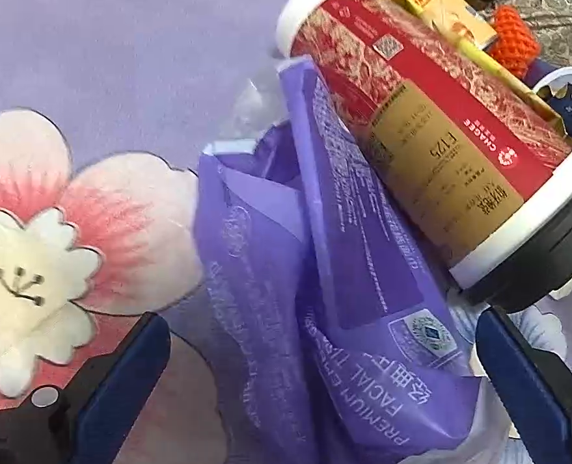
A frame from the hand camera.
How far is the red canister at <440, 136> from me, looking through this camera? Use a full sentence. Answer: The red canister at <440, 136> has a depth from the camera of 13.8 centimetres.
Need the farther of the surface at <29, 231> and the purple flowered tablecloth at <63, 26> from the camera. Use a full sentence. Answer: For the surface at <29, 231> versus the purple flowered tablecloth at <63, 26>, the deeper object is the purple flowered tablecloth at <63, 26>.
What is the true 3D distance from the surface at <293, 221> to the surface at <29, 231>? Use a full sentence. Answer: The real-world distance between the surface at <293, 221> and the surface at <29, 231> is approximately 9.4 centimetres.
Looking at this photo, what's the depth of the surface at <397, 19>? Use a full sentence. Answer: The surface at <397, 19> appears at a camera distance of 15.5 centimetres.
